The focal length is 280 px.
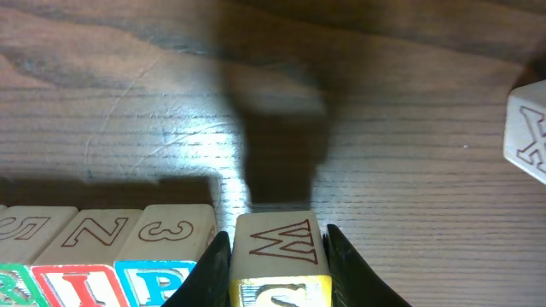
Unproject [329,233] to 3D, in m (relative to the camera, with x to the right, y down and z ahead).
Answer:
(0.019, 0.025, 0.087)

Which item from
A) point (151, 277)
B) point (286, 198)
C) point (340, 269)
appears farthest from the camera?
point (286, 198)

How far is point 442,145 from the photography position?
108mm

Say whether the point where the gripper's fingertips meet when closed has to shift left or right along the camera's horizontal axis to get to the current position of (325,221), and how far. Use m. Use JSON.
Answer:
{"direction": "right", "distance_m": 0.025}

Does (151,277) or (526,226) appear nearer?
(151,277)

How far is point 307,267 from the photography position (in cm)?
8.0

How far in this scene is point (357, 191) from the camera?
0.12 meters

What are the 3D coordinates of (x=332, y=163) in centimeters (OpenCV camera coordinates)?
(2.5, 0.4, 11.1)

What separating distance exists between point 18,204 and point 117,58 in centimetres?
8.5

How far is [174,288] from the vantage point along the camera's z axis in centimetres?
10.0

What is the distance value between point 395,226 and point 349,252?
0.07 m

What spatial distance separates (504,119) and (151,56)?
0.13 meters

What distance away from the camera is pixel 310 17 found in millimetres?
87

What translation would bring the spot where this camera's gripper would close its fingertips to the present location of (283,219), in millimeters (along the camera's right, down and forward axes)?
(5, -11, 3)

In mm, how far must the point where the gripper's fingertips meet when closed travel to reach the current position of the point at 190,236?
31

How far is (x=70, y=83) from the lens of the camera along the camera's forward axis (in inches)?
3.78

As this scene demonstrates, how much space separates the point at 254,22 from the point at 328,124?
1.72 inches

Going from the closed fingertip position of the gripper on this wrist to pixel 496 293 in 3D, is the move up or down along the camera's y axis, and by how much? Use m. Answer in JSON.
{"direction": "down", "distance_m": 0.043}

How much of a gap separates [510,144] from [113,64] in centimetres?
14.6

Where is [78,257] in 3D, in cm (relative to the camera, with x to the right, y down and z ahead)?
(-6.9, 3.8, 9.8)

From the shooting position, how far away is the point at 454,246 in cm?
13.3

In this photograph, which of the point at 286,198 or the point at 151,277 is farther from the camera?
the point at 286,198

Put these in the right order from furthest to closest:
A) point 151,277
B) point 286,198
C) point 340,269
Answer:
point 286,198
point 151,277
point 340,269

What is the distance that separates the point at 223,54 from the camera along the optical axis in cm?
9.2

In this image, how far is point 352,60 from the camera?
9.3 centimetres

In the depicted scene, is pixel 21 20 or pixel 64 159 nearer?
pixel 21 20

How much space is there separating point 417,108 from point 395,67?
1.8 centimetres
